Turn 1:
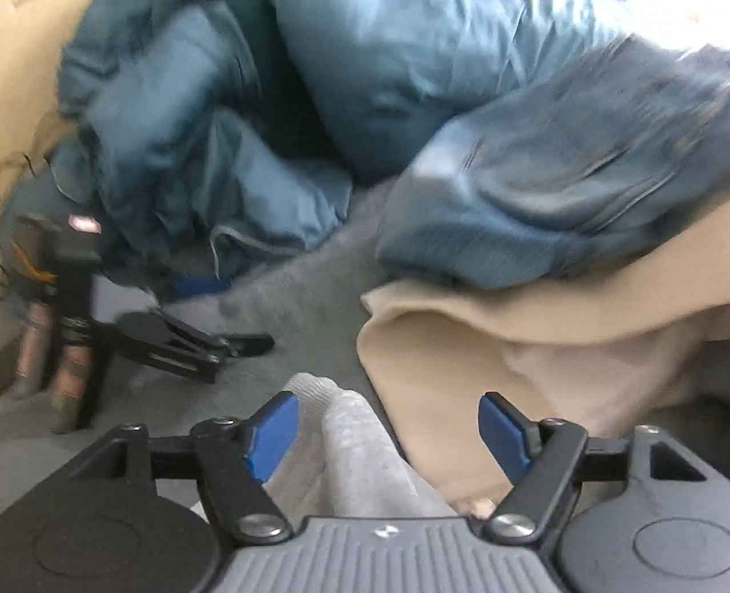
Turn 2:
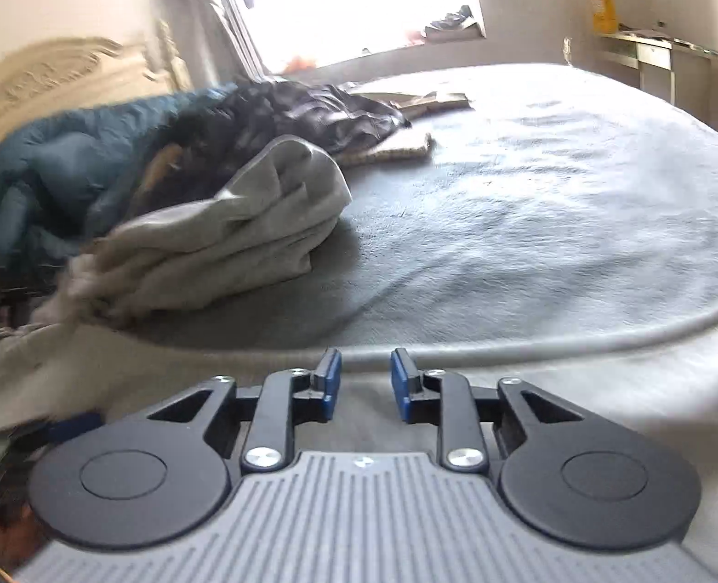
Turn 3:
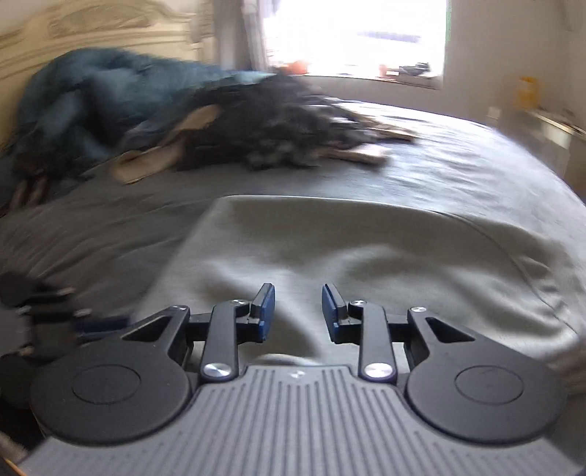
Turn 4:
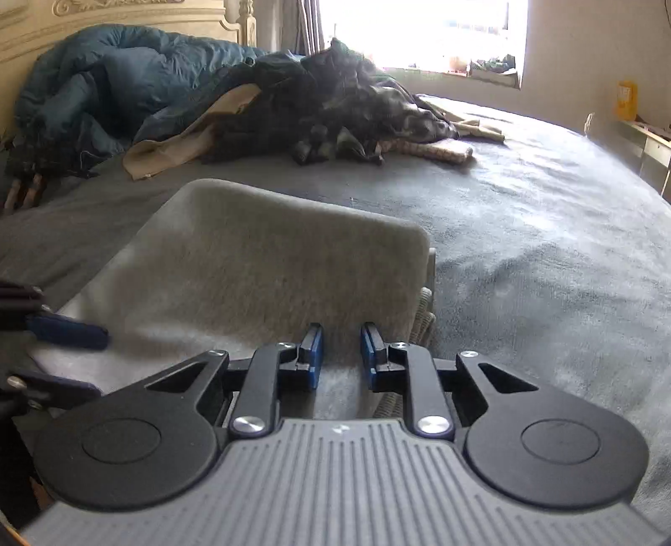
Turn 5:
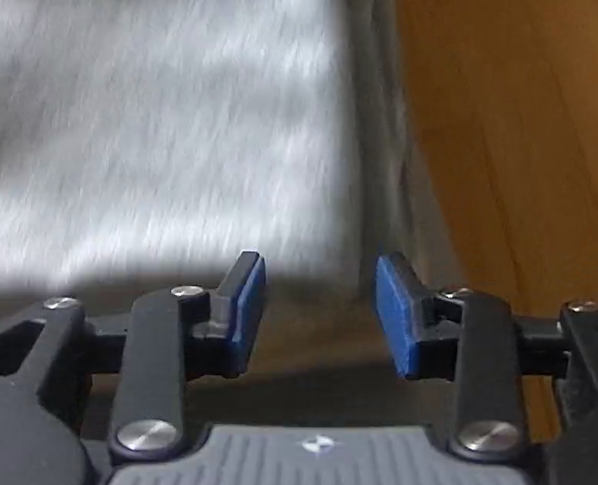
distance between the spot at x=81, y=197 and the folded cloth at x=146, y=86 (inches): 2.1
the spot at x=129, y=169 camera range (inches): 8.7
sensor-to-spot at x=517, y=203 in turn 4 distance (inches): 15.1
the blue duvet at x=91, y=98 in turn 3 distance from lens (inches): 27.0
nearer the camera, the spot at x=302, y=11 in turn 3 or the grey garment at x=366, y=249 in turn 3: grey garment at x=366, y=249 in turn 3
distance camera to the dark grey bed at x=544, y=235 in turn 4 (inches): 12.1
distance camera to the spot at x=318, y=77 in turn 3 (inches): 84.0
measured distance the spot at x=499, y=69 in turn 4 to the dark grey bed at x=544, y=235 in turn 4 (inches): 90.2
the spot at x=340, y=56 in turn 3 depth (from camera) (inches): 96.7
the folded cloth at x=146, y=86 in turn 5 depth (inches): 8.9
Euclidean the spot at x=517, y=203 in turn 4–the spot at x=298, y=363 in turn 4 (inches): 15.9
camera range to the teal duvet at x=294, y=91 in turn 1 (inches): 17.5
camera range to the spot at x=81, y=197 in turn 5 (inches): 8.8
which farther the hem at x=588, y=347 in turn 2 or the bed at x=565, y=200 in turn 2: bed
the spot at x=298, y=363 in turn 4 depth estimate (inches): 3.7
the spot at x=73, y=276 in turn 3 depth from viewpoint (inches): 11.2
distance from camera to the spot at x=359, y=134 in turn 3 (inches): 27.5
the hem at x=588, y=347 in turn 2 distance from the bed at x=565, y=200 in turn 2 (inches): 7.0
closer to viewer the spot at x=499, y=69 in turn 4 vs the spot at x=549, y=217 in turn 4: spot at x=549, y=217 in turn 4
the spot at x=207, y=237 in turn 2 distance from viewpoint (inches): 10.0
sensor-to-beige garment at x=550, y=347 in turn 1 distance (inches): 9.3
